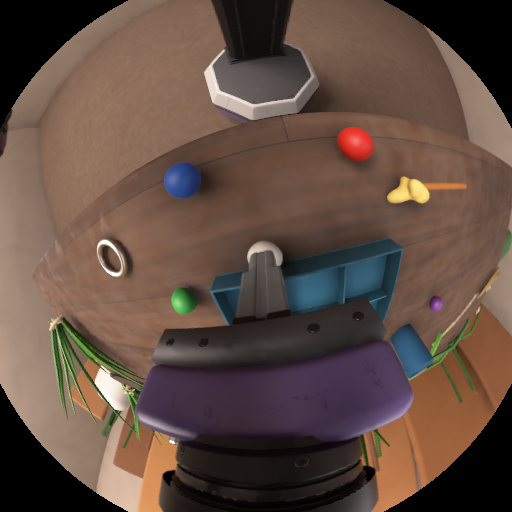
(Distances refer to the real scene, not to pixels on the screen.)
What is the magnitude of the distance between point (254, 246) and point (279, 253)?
0.080ft

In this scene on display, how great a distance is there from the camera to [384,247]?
0.155 metres

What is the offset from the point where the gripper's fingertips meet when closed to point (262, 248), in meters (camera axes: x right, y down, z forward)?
(-0.002, -0.015, 0.001)

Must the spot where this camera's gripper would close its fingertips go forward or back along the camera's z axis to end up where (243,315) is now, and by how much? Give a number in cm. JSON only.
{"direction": "back", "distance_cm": 6.9}

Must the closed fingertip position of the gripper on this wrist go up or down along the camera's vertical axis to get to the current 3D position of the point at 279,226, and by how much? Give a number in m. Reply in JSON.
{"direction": "up", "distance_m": 0.038}

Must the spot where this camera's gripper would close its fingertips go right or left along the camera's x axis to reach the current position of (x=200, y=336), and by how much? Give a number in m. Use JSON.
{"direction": "left", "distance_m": 0.031}

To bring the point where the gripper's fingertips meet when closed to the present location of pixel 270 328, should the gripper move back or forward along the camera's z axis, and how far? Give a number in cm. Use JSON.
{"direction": "back", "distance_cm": 9.2}

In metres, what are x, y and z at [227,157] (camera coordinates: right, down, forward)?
(-0.026, -0.091, 0.140)

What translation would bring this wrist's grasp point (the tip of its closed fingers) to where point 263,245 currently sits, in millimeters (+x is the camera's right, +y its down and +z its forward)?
(-1, -17, 3)

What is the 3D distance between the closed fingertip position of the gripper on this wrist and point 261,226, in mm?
42

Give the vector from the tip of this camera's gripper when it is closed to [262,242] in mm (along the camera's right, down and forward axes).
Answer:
(-2, -21, 8)

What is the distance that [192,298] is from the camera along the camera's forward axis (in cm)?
19.4

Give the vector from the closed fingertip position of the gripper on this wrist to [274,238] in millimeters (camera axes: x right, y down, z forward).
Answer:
(11, -26, 24)

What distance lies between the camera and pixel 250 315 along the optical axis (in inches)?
3.24

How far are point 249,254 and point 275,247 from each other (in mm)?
25

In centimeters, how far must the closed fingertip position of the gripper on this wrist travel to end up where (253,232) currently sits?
4.0

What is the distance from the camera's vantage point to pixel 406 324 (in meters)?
0.256

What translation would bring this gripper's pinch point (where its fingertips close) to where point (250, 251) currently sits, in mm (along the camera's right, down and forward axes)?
(-13, -12, 9)

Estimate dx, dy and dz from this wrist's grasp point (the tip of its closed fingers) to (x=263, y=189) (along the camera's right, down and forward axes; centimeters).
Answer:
(-0.1, -7.1, 0.1)
